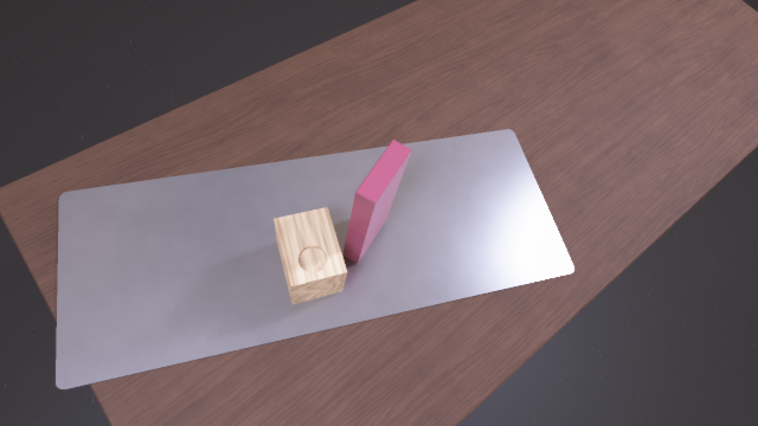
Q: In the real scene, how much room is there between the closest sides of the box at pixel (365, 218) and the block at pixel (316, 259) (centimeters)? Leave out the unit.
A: 1.2
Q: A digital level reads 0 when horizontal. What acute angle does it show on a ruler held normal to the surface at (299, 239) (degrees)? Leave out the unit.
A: 90
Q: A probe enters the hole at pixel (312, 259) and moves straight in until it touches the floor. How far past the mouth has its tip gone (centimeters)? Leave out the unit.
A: 0.6
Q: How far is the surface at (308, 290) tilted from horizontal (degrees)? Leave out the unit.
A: 90
